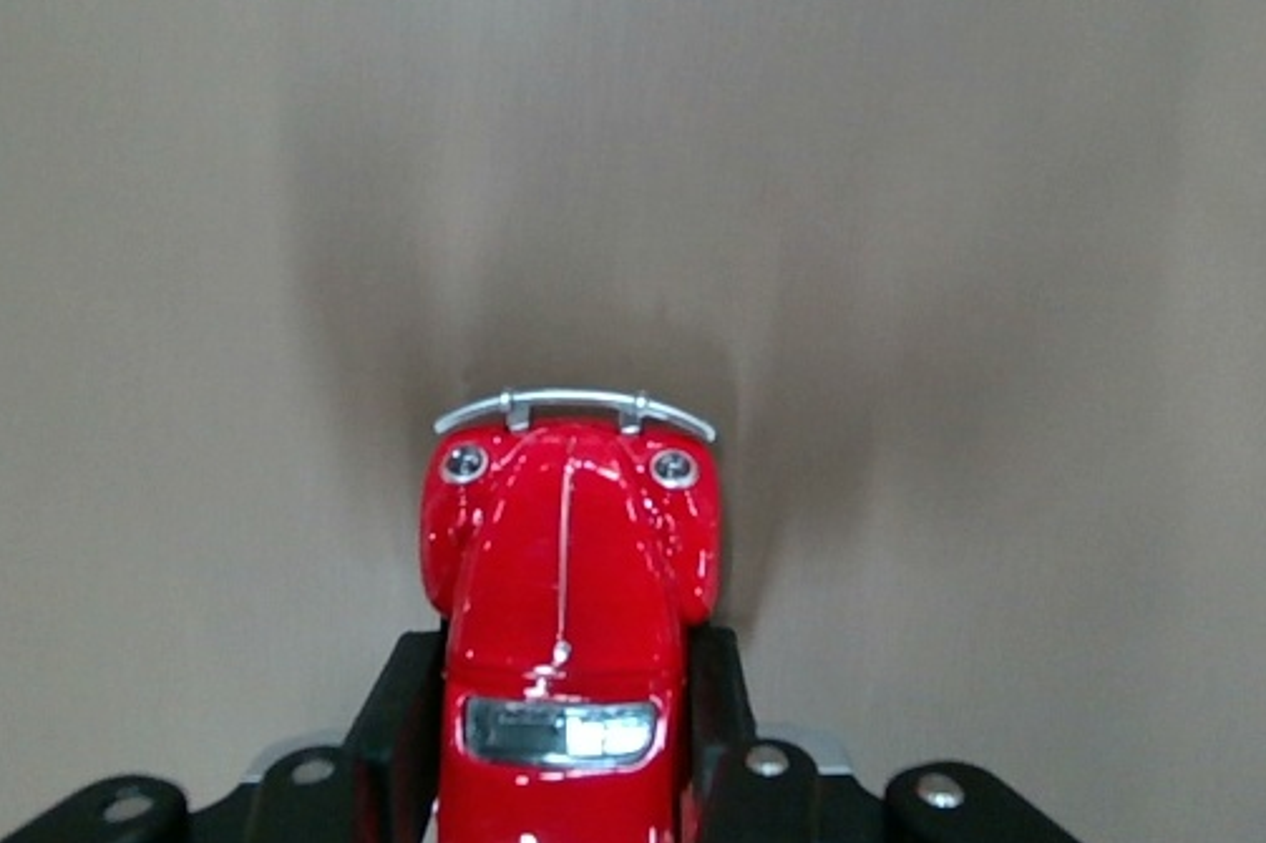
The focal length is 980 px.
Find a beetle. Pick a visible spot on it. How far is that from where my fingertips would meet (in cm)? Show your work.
Where the fingertips would meet: at (568, 684), depth: about 16.4 cm
Beetle: at (575, 517), depth: about 13.6 cm
Ahead = object depth - fingertip depth = 13.6 - 16.4 = -2.8 cm
Right of the fingertips: about 0.3 cm
Down from the fingertips: about -3.4 cm
Straight-line distance = sqrt(ahead^2 + right^2 + down^2) = sqrt((-2.8)^2 + 0.3^2 + (-3.4)^2) = 4.4 cm
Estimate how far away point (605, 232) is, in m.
0.154
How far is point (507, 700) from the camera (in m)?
0.130
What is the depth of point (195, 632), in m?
0.168
